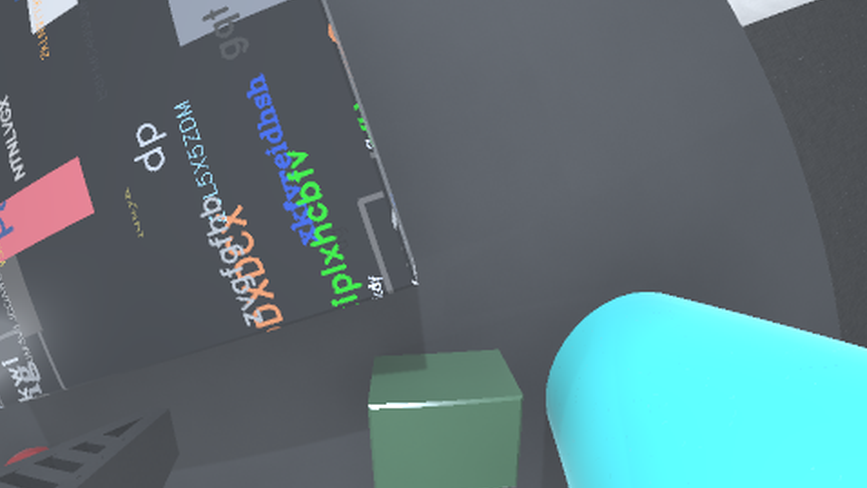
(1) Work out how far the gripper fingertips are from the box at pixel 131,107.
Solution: 94 mm.
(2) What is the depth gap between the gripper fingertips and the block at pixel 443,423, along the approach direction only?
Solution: 10 mm.
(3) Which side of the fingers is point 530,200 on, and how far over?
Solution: Right by 27 mm.
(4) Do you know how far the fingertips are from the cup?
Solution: 56 mm.
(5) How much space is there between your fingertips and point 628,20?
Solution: 116 mm.
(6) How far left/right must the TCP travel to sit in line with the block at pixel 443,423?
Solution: Right by 2 mm.
